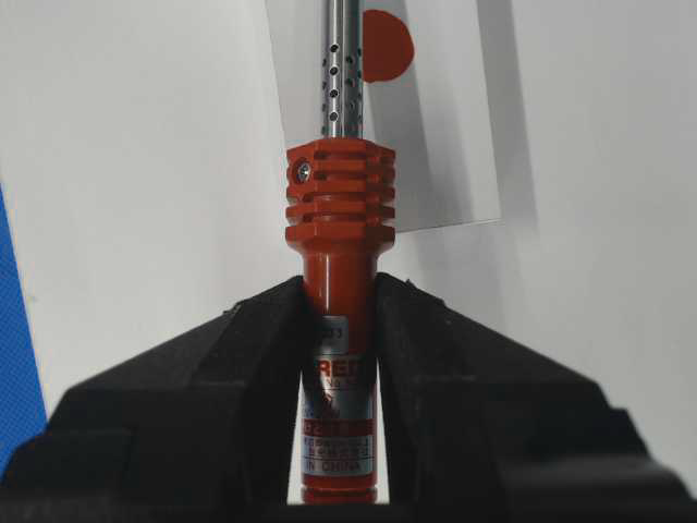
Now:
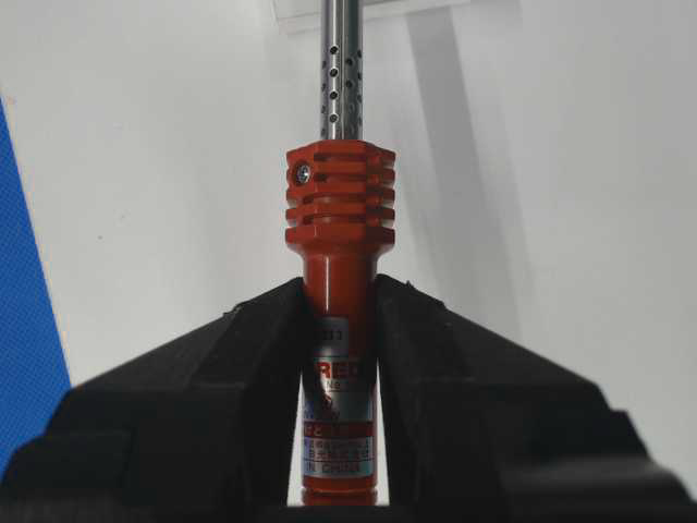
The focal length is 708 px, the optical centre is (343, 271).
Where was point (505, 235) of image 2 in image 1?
hidden
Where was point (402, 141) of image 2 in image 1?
hidden
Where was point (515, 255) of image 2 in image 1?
hidden
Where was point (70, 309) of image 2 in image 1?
hidden
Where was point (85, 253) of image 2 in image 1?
hidden
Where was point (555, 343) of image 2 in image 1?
out of view
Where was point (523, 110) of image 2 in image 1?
[541, 321]
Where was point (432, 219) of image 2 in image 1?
hidden
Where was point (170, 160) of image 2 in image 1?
hidden
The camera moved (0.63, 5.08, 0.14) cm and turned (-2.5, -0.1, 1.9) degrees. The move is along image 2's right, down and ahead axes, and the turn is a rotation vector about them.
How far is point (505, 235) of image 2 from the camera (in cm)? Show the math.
Match in image 1: hidden, so can't triangulate
Depth ≈ 21.1 cm
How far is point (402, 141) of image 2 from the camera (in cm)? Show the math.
Match in image 1: hidden, so can't triangulate
Depth ≈ 20.8 cm
